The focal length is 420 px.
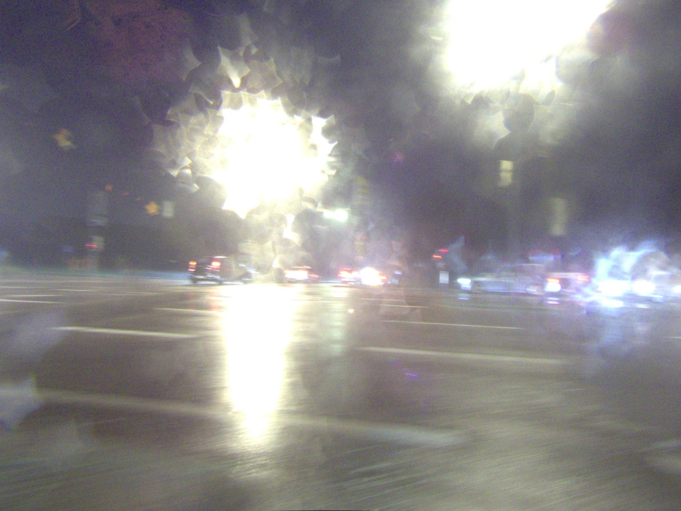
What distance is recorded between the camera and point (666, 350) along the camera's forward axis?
23.9 ft

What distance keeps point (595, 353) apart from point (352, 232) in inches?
814

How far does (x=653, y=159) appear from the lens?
93.5 ft

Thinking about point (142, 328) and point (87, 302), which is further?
point (87, 302)

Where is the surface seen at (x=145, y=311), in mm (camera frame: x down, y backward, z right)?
(1292, -9913, -4686)

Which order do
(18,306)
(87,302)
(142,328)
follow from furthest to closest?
1. (87,302)
2. (18,306)
3. (142,328)

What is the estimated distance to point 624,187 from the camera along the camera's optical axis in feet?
130

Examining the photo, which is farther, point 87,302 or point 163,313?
point 87,302

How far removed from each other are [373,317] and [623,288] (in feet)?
48.8

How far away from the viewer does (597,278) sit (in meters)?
22.3

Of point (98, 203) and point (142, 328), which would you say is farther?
point (98, 203)

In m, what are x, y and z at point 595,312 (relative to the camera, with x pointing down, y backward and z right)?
(1.57, -12.17, 7.27)

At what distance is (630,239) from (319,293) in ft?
119

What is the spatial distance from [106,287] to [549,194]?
1620 centimetres

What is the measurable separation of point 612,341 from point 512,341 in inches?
81.2

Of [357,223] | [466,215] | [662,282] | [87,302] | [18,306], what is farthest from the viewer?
[466,215]

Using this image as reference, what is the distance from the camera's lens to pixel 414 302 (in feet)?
43.7

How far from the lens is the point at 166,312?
32.4 feet

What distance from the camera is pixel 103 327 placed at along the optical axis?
25.5 ft

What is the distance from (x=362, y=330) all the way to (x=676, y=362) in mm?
4956

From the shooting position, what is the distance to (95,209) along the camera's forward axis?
3595 cm

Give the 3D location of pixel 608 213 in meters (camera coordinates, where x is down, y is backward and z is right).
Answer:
(-3.59, -38.44, 24.09)

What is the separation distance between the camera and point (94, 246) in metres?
35.7
